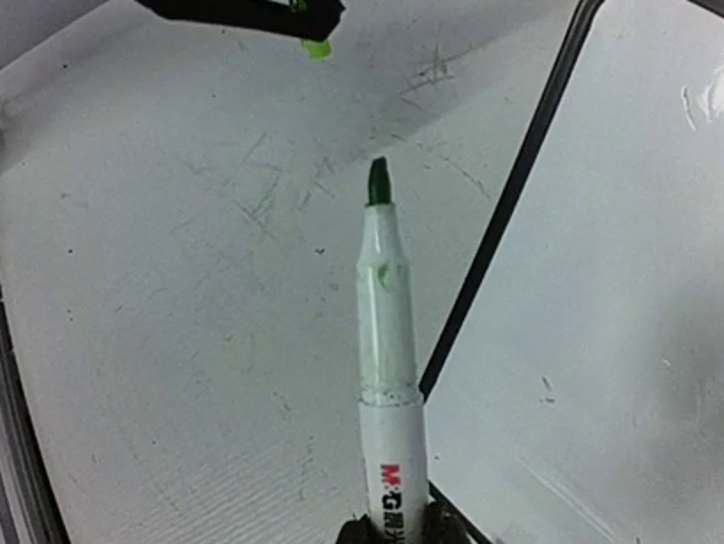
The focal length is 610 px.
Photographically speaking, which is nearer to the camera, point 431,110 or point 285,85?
point 431,110

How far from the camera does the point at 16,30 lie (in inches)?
21.58

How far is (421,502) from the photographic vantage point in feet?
0.298

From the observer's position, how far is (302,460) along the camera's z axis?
0.926ft

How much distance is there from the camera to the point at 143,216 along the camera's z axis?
38.5cm

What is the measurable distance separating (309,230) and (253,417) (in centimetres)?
11.3

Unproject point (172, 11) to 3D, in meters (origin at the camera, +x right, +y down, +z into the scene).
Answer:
(-0.078, -0.104, 0.222)

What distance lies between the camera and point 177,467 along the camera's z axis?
0.292 meters

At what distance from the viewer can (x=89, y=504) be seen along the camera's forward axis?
291 millimetres

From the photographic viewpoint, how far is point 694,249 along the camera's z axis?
0.137m

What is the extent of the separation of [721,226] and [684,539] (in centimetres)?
9.7

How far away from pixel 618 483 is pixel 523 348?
0.174 ft

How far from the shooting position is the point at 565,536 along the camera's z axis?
192 millimetres

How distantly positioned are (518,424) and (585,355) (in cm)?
4.0

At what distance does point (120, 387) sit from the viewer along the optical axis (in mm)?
323

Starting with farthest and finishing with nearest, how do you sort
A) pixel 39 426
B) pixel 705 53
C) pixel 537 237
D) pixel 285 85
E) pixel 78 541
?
1. pixel 285 85
2. pixel 39 426
3. pixel 78 541
4. pixel 537 237
5. pixel 705 53

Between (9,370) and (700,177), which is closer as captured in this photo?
(700,177)

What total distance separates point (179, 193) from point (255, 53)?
0.452ft

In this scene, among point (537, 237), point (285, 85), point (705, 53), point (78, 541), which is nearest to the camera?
point (705, 53)

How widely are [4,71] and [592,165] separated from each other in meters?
0.612

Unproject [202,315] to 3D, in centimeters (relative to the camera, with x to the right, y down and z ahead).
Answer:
(-9.0, 2.5, 33.6)

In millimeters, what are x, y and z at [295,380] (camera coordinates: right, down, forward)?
(-34, 55, 304)

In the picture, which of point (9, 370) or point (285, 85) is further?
point (285, 85)
